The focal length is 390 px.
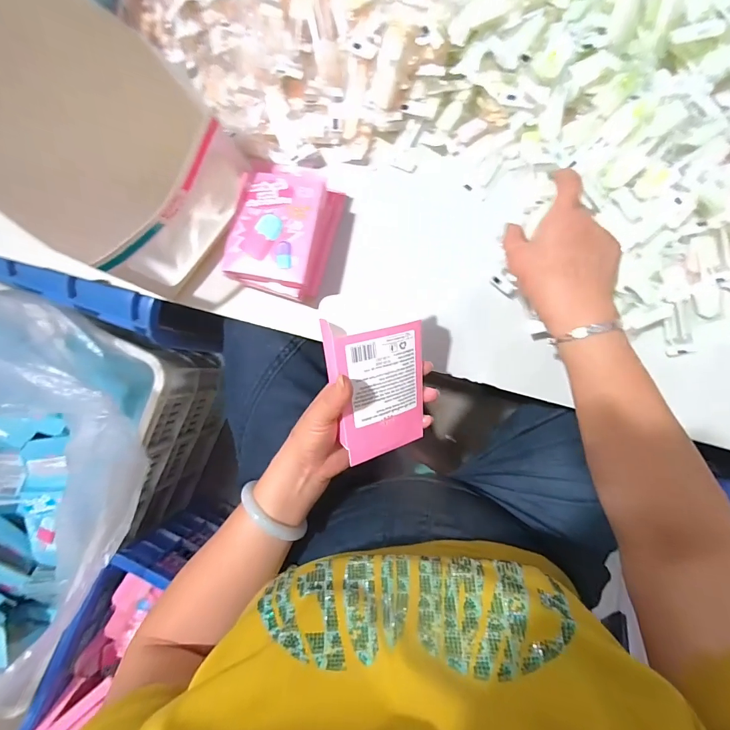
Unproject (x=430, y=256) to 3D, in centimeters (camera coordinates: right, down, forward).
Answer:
(7.4, -12.3, 43.6)

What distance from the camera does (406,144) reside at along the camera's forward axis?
1.397ft

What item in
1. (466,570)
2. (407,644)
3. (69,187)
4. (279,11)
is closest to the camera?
(407,644)

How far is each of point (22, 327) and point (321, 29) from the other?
50.4cm

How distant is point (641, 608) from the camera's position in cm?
29.4

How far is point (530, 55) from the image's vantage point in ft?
1.182

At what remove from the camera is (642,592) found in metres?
0.294

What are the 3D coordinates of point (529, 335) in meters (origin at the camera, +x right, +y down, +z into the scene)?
(0.175, -0.032, 0.409)

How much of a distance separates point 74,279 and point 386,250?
376mm

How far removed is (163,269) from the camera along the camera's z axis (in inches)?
17.44

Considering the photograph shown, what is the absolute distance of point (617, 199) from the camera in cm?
38.2

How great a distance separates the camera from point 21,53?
0.956 feet

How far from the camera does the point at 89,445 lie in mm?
476

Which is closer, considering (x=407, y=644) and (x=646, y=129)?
(x=407, y=644)

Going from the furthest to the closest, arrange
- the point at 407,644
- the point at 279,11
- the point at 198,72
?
the point at 198,72 → the point at 279,11 → the point at 407,644

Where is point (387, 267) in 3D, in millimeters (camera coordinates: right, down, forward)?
(25, -110, 438)

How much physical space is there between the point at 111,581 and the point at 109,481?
23.4 cm

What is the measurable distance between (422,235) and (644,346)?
0.261 m

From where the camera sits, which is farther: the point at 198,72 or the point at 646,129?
the point at 198,72

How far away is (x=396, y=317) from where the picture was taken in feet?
1.456

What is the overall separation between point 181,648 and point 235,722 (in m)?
0.163

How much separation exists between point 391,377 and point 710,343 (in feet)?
1.099
